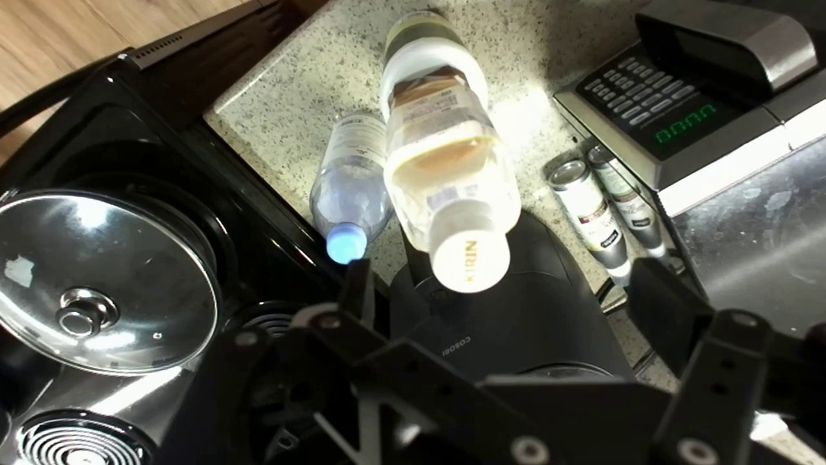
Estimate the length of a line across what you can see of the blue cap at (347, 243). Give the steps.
True span ≈ 3.2 cm
Edge pixels: (326, 243), (366, 243)
Apparent span = 366 − 326 = 40 px
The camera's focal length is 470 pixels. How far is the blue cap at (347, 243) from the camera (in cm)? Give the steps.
Depth = focal length × true span / apparent span = 470 × 3.2 / 40 = 37.6 cm
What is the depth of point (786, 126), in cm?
31.5
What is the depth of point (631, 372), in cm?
47.6
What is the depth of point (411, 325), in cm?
56.5
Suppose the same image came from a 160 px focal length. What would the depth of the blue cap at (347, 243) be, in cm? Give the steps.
Depth = focal length × true span / apparent span = 160 × 3.2 / 40 = 12.8 cm
